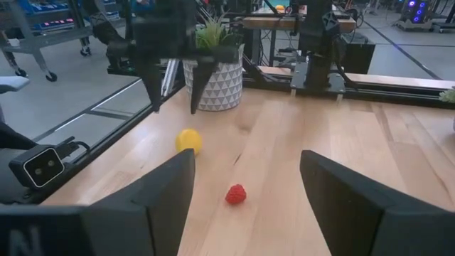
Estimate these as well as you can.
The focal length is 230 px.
If you scatter-plot the objects' pixel coordinates on matplotlib's default y-up axes without inverting them, which of the red berry or the lemon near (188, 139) is plotted higher?
Answer: The red berry
From the camera's perspective, should a hand pushing the lemon sideways toward the gripper start on its right or left side?
Answer: Left
For a loop over y counting up from 0 in top-left-origin pixel coordinates, which is reached first, the lemon or the red berry?
Answer: The lemon
